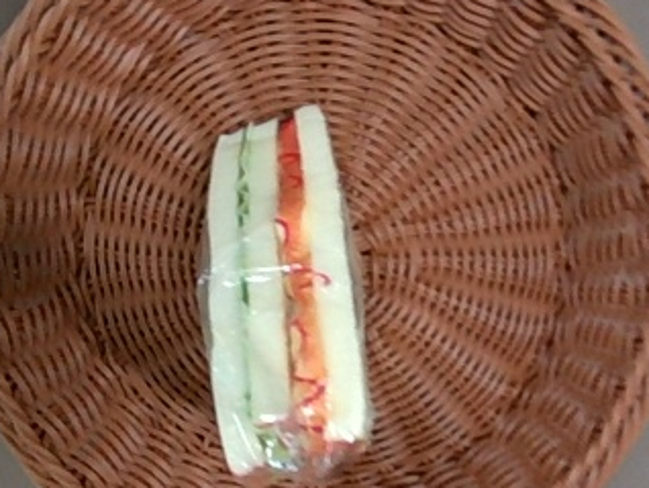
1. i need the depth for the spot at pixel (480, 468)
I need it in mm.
346 millimeters
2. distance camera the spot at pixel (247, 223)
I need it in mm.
297 millimeters
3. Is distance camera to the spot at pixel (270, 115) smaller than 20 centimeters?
no
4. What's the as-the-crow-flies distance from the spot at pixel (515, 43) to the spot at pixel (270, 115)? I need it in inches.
4.2 inches
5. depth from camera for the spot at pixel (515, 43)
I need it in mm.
324 millimeters
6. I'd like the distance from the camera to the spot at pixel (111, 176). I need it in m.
0.354 meters
